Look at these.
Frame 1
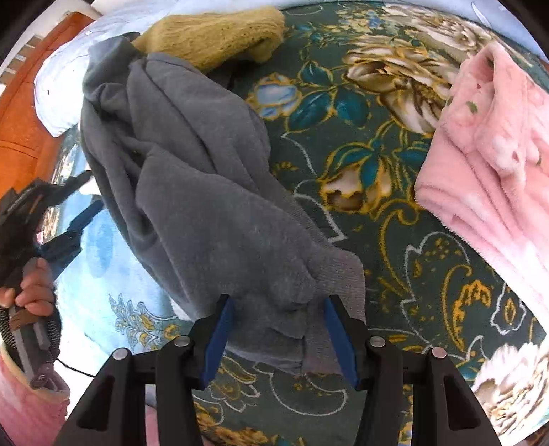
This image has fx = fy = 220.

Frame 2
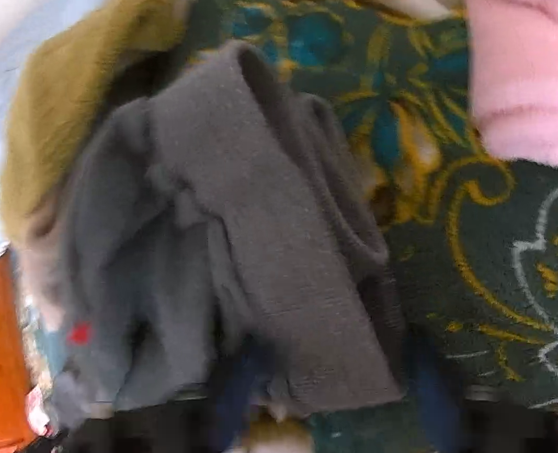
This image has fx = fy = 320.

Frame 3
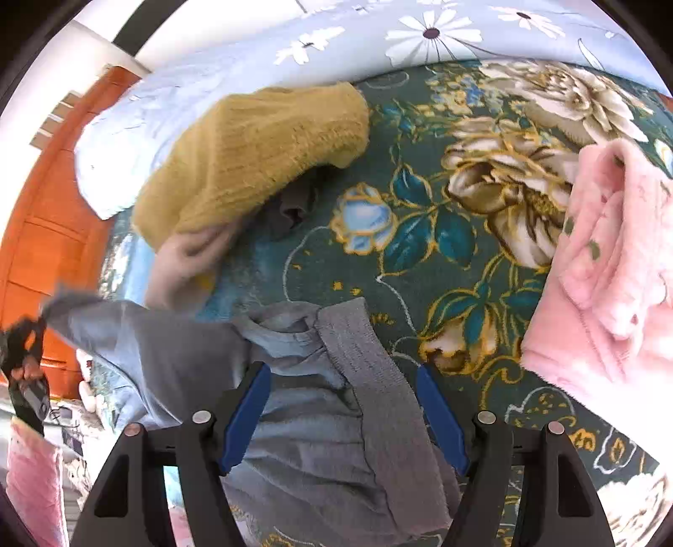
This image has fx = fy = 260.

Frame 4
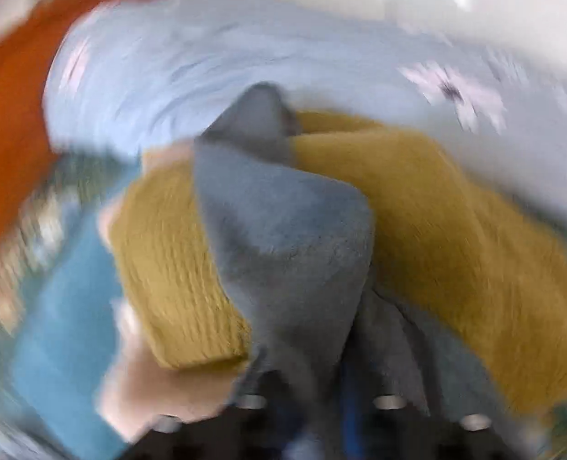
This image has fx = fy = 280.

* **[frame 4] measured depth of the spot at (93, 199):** 20.1 in
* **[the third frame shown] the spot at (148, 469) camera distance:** 1.9 in
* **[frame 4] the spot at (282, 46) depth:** 20.8 in
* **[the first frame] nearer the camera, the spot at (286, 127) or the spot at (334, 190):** The spot at (334, 190)
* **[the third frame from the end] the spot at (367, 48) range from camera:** 6.2 in
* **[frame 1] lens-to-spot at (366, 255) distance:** 5.7 in
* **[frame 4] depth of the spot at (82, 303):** 13.6 in
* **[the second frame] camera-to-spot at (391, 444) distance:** 5.4 in
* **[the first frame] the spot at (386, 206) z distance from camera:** 5.8 in
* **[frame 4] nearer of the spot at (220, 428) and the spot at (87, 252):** The spot at (220, 428)
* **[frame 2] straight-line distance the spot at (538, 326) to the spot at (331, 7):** 8.5 in
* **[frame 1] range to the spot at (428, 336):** 4.4 in
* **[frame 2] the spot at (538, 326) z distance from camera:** 3.9 in
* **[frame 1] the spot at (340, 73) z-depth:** 7.3 in
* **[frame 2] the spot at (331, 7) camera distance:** 6.8 in
